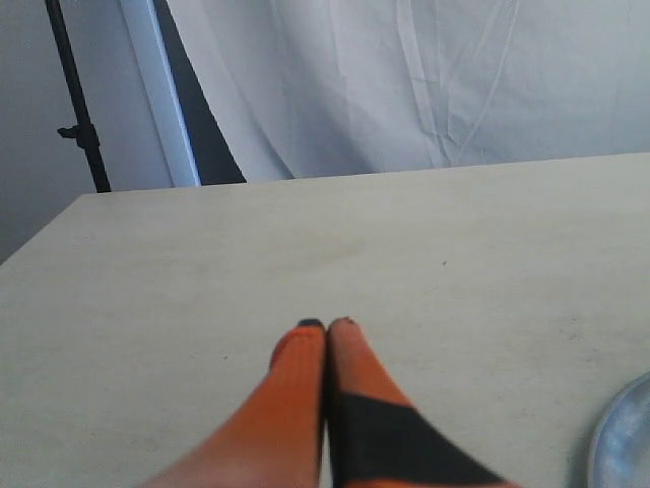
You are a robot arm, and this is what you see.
Between the point at <196, 296> and the point at <413, 440>, which is further from where the shot was taken? -> The point at <196, 296>
How far apart, point to point, are the point at <574, 192> and the point at <619, 328>? -> 235 mm
What distance separates the point at <121, 426> from the camera? -> 350 mm
Tell me the distance from the camera to the point at <574, 192>. -> 577 mm
From the camera, how far is the point at <307, 197>? -> 638 mm
farther from camera: the point at <619, 328> than the point at <400, 231>? Reply YES or NO. -> NO
How far is the point at <121, 426> from the point at <400, 231>? -> 322 mm
